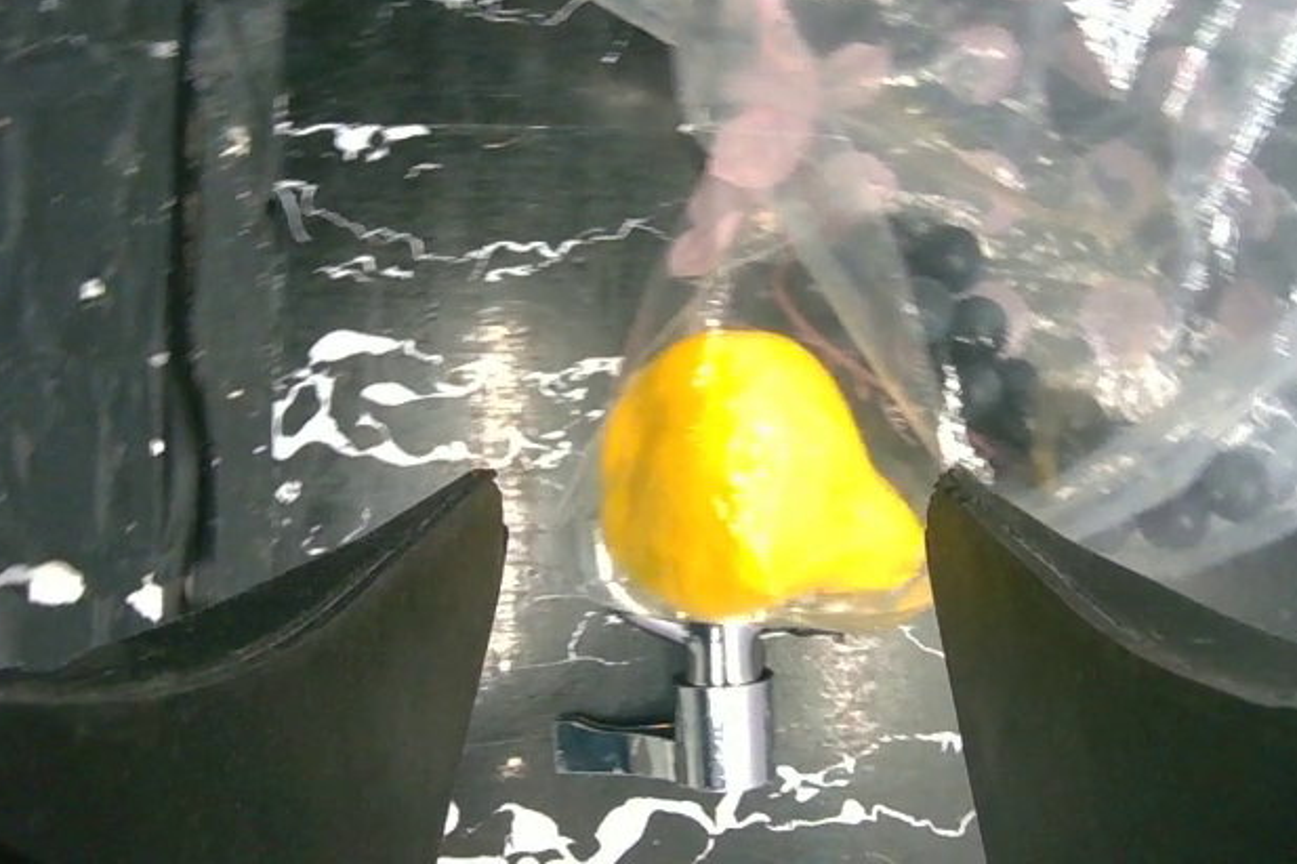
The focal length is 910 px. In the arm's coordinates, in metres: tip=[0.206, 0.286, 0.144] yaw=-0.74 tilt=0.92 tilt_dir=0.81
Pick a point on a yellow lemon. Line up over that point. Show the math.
Yellow lemon: at (757, 518)
Spot straight below the gripper: (708, 463)
Offset right in the picture ≈ 0.011 m
Offset up in the picture ≈ -0.013 m
Picture right, in the arm's axes = (cos(yaw), sin(yaw)) = (cos(-0.74), sin(-0.74)) = (0.738, -0.674)
Picture up, in the arm's axes = (-sin(yaw), cos(yaw)) = (0.674, 0.738)
Move = offset right · picture right + offset up · picture up = 0.011 · (0.738, -0.674) + (-0.013) · (0.674, 0.738) = (-0.001, -0.017) m
Target = tip + move = (0.206, 0.286) + (-0.001, -0.017) = (0.205, 0.269) m
Length of the move = √((-0.001)² + (-0.017)²) = 0.017 m
Lined up already (within 0.02 m)? 0.017 < 0.02, so yes
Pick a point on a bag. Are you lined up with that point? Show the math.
Bag: at (1085, 85)
Spot straight below the gripper: (708, 463)
Offset right in the picture ≈ 0.120 m
Offset up in the picture ≈ 0.112 m
Picture right, in the arm's axes = (cos(yaw), sin(yaw)) = (cos(-0.74), sin(-0.74)) = (0.738, -0.674)
Picture up, in the arm's axes = (-sin(yaw), cos(yaw)) = (0.674, 0.738)
Move = offset right · picture right + offset up · picture up = 0.120 · (0.738, -0.674) + 0.112 · (0.674, 0.738) = (0.164, 0.002) m
Target = tip + move = (0.206, 0.286) + (0.164, 0.002) = (0.370, 0.288) m
Length of the move = √(0.164² + 0.002²) = 0.164 m
Lined up (within 0.02 m)? 0.164 ≥ 0.02, so no
